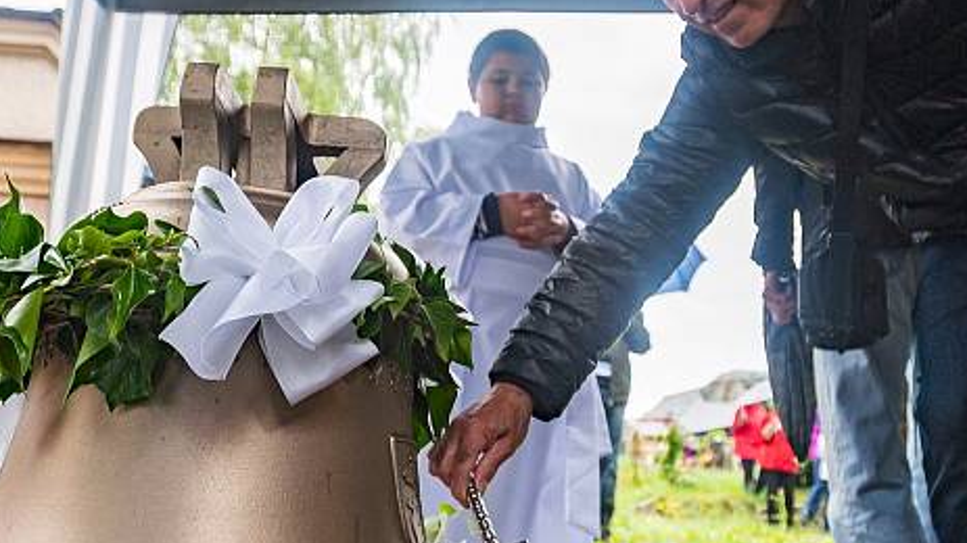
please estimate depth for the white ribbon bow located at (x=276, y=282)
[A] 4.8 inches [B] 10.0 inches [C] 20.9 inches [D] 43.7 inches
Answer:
[D]
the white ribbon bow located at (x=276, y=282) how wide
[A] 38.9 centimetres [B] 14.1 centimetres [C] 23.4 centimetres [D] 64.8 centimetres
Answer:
[C]
